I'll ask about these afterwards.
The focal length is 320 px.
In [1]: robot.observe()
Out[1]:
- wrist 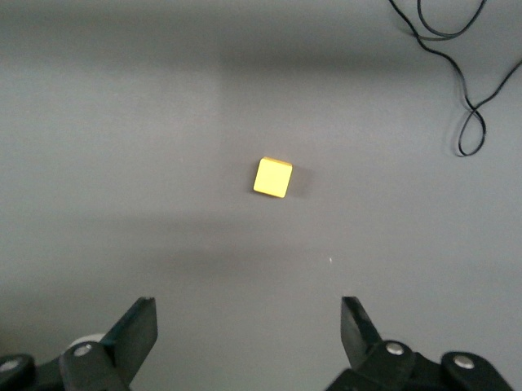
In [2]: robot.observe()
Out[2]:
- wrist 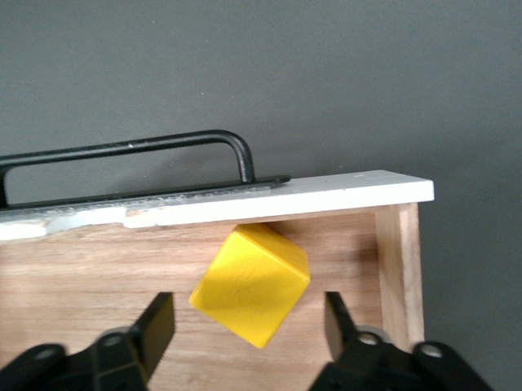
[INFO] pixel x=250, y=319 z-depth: 17.9 cm.
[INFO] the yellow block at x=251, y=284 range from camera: 17.6 cm.
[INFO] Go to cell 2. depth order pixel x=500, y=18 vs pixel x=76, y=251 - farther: Pixel x=500, y=18.
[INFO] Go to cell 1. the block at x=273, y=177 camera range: 50.8 cm.
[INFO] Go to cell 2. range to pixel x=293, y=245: 22.1 cm.
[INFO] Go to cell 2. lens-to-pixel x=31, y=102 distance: 31.3 cm.
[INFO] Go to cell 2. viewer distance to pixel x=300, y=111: 30.1 cm.
